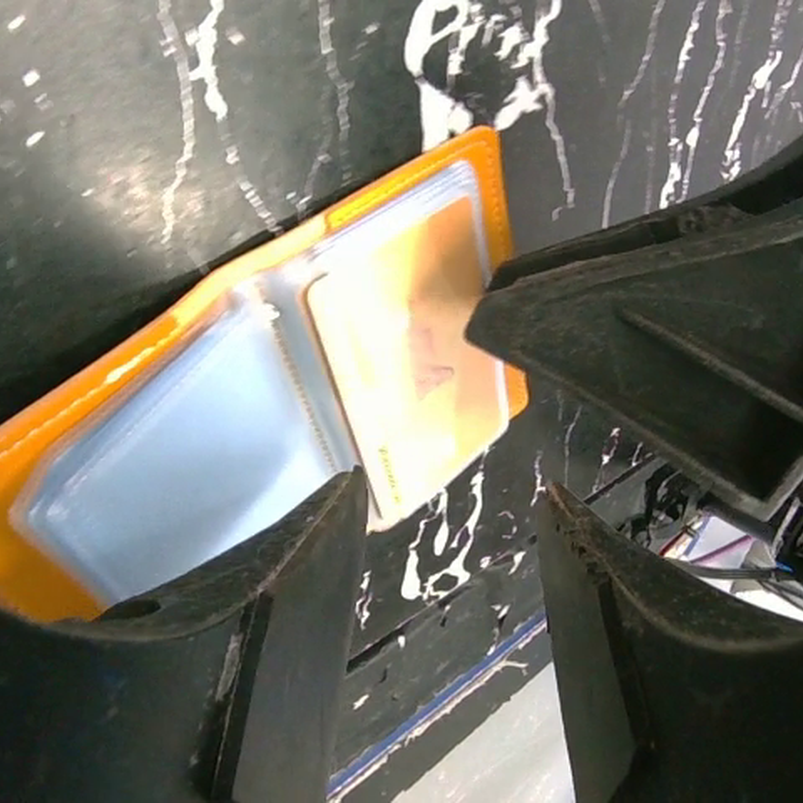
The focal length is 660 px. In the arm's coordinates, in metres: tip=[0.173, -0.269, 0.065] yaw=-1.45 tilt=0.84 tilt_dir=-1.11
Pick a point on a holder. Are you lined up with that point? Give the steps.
Holder: at (153, 452)
Where the gripper would land if it went straight down: (346, 422)
Error right in the image: about -0.047 m
Error up in the image: about 0.018 m (measured in the arm's xy plane; from this camera angle, the point appears below the landing spot)
Image right, in the arm's axes = (cos(yaw), sin(yaw)) = (cos(-1.45), sin(-1.45)) = (0.121, -0.993)
Image up, in the arm's axes = (-sin(yaw), cos(yaw)) = (0.993, 0.121)
Move = error right * image right + error up * image up = -0.047 * (0.121, -0.993) + 0.018 * (0.993, 0.121) = (0.012, 0.049) m
Goal = tip + move = (0.173, -0.269) + (0.012, 0.049) = (0.185, -0.220) m
Distance to move = sqrt(0.012^2 + 0.049^2) = 0.050 m
Lined up (within 0.02 m)? 0.050 >= 0.02, so no
